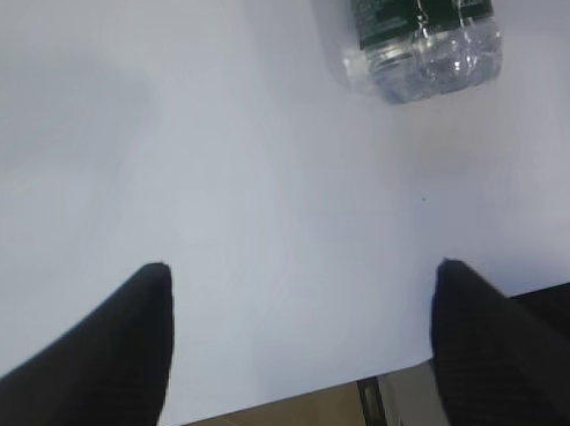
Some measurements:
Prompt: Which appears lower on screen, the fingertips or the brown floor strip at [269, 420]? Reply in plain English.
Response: In the image, the brown floor strip at [269, 420] appears lower than the fingertips.

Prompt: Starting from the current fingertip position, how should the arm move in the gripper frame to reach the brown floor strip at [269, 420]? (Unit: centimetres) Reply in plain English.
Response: The move is 1.6 cm left, 18.6 cm down and 14.7 cm forward.

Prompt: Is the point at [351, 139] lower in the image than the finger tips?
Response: No.

